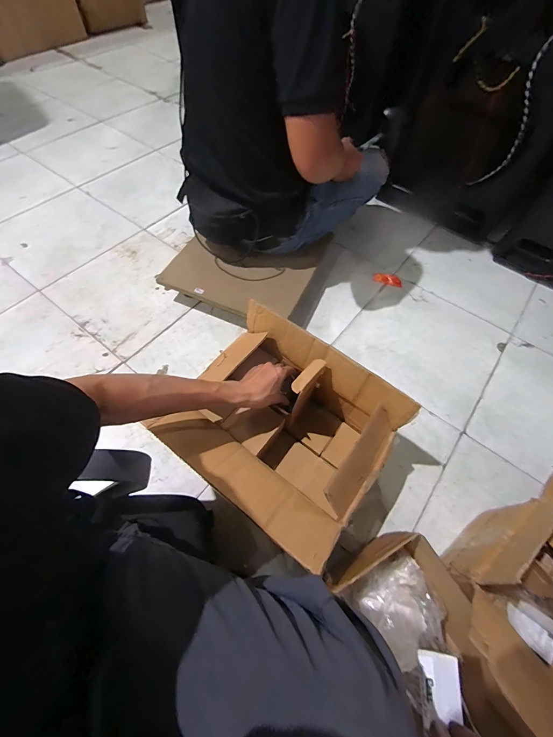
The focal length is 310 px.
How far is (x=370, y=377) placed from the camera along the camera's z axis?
559mm

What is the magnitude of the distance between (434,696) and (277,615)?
15.1 centimetres

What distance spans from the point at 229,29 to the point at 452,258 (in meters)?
0.91

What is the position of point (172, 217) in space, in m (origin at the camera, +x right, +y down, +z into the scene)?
(-0.378, -0.549, 1.131)

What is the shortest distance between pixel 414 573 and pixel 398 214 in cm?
116.5

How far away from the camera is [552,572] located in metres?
0.53

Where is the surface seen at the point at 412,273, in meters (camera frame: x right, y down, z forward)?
(0.466, -0.326, 1.063)

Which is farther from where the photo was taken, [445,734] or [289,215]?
[289,215]

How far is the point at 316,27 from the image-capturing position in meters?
0.48

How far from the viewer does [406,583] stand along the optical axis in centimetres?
51.9

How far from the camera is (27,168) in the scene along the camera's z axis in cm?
124.9

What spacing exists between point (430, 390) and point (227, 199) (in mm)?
711

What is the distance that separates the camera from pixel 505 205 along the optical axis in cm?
101.9

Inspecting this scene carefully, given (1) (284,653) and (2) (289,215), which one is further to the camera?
(2) (289,215)

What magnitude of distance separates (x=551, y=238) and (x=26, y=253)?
1.66 meters

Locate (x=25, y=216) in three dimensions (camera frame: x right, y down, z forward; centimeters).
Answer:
(-89.5, -54.2, 110.9)

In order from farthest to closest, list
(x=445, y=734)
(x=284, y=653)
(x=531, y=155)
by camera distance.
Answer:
(x=531, y=155)
(x=445, y=734)
(x=284, y=653)

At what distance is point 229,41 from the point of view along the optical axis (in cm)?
57.7

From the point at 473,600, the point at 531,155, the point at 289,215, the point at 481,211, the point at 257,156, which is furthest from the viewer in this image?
the point at 481,211

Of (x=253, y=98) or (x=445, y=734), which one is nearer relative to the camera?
(x=445, y=734)

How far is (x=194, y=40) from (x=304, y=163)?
0.33 meters

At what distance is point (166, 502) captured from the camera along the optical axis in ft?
1.84

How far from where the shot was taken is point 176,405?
468 mm
